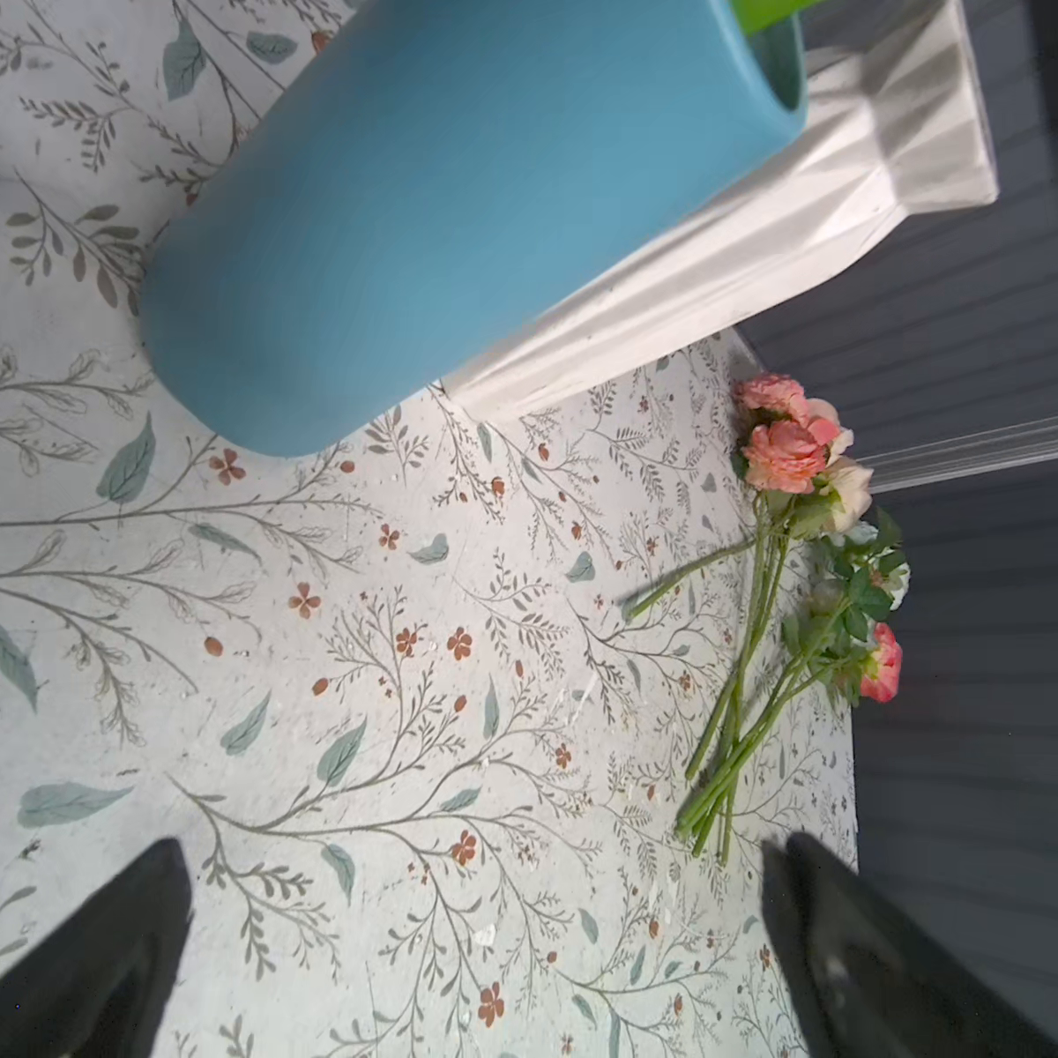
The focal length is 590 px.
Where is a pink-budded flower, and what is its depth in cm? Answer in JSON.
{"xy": [782, 450], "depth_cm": 58.3}
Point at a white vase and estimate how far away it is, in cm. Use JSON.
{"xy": [888, 156], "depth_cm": 18.7}
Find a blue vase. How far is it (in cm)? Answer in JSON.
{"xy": [488, 141], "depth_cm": 12.4}
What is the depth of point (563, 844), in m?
0.354
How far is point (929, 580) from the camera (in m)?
0.803
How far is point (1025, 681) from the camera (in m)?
0.691
